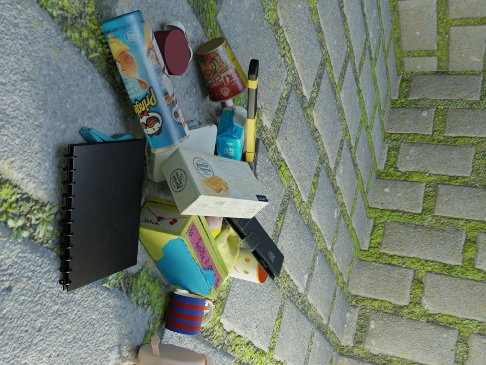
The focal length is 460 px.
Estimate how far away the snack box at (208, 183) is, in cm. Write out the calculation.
Edges: (166, 182), (261, 187)
Actual size ≈ 17.7 cm
Size in pixels = √((261 − 166)² + (187 − 182)²) = 95 px
Distance = focal length × actual size / size in pixels = 460 × 17.7 / 95 = 85.7 cm
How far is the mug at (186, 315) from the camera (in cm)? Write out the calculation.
Edges: (168, 307), (211, 318)
Actual size ≈ 9.6 cm
Size in pixels = √((211 − 168)² + (318 − 307)²) = 44 px
Distance = focal length × actual size / size in pixels = 460 × 9.6 / 44 = 100.4 cm
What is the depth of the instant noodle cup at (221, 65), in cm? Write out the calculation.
Edges: (206, 42), (233, 97)
Actual size ≈ 13.4 cm
Size in pixels = √((233 − 206)² + (97 − 42)²) = 61 px
Distance = focal length × actual size / size in pixels = 460 × 13.4 / 61 = 101.0 cm
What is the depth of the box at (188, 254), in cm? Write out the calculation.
Edges: (148, 198), (216, 297)
Actual size ≈ 23.8 cm
Size in pixels = √((216 − 148)² + (297 − 198)²) = 120 px
Distance = focal length × actual size / size in pixels = 460 × 23.8 / 120 = 91.2 cm
